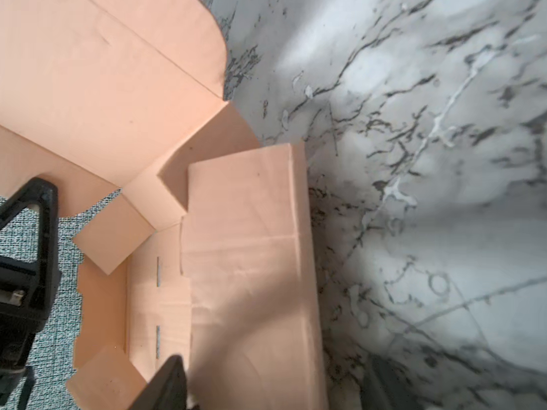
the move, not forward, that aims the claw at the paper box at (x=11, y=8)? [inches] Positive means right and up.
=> -3.4, +3.5
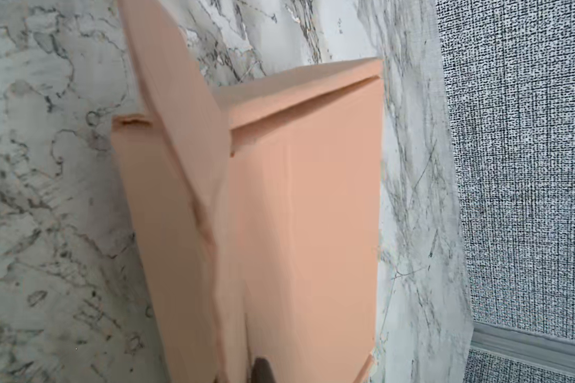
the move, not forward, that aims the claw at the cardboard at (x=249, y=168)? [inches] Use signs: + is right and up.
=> +0.0, +2.0
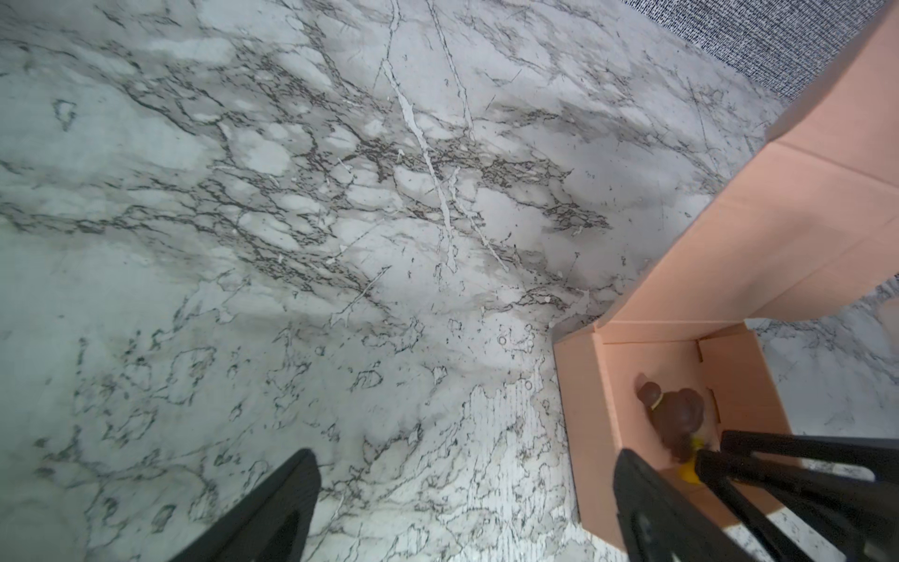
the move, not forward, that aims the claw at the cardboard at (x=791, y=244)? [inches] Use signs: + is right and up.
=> +6.4, +1.4
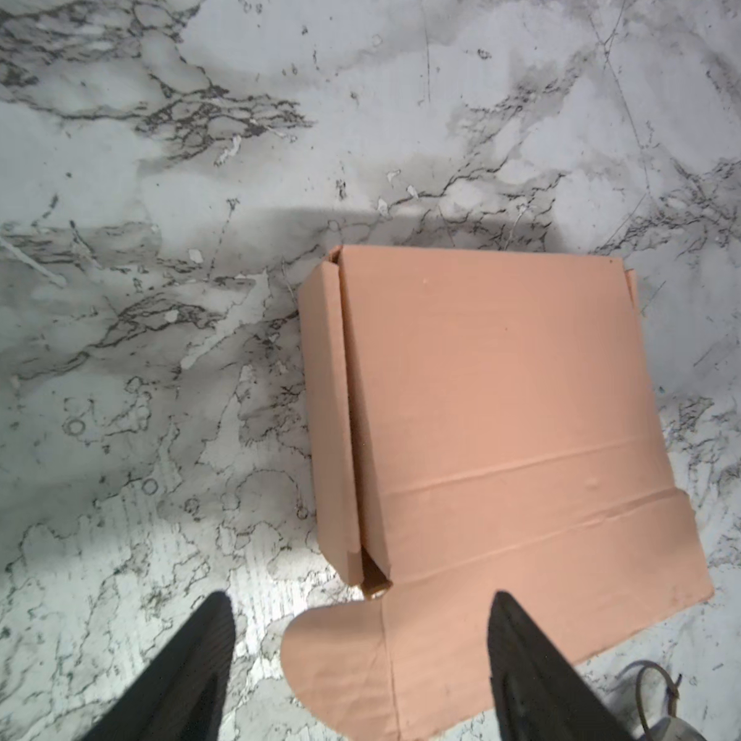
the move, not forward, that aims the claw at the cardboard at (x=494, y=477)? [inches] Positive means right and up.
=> +1.8, +0.1
